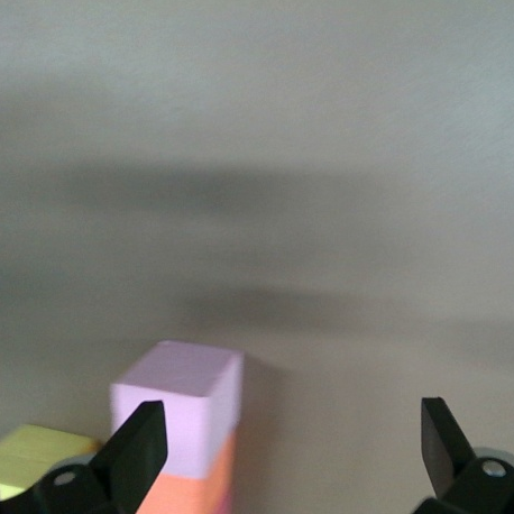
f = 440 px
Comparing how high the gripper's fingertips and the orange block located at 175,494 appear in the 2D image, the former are higher.
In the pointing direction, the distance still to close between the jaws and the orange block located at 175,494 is 4 inches.
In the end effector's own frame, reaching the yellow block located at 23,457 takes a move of 9 inches left, 5 inches down and 6 inches forward.
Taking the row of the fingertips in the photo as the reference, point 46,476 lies below it.
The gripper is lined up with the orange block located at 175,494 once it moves 3 inches left and 5 inches down.
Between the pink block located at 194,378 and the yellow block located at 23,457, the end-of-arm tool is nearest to the pink block.
